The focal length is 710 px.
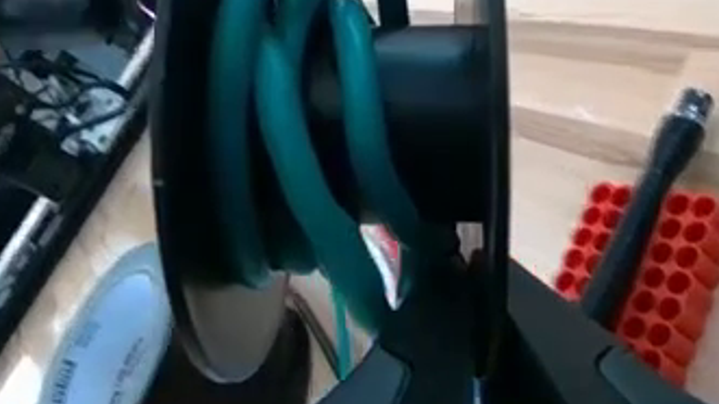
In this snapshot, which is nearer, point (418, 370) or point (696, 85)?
point (418, 370)

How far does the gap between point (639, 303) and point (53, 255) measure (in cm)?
56.9

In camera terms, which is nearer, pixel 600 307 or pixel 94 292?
pixel 600 307

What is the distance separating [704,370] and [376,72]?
15.2cm

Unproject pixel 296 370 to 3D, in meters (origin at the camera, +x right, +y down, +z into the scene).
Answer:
(-0.028, 0.075, 0.323)

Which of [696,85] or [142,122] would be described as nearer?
[696,85]

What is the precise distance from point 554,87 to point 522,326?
0.231 metres

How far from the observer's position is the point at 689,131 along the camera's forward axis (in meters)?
0.215

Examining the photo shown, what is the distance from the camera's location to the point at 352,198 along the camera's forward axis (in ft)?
0.316

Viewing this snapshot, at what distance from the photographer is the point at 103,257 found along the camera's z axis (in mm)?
577

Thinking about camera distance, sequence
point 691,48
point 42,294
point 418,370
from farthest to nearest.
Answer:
point 42,294, point 691,48, point 418,370

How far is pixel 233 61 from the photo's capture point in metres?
0.086

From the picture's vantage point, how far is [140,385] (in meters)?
0.273

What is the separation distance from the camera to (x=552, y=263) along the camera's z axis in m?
0.249

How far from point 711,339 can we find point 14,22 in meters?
0.207

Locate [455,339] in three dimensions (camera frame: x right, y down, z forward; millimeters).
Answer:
(10, 14, 73)

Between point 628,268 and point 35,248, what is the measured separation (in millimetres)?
581

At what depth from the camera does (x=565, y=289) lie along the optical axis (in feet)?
0.728

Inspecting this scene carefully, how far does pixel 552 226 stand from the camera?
257mm

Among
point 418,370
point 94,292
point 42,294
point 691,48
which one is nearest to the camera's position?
point 418,370

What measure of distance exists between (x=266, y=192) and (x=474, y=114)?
0.097ft

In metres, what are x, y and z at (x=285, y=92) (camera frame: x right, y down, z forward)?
(-0.009, -0.014, 0.087)

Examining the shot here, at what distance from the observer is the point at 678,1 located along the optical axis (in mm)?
261
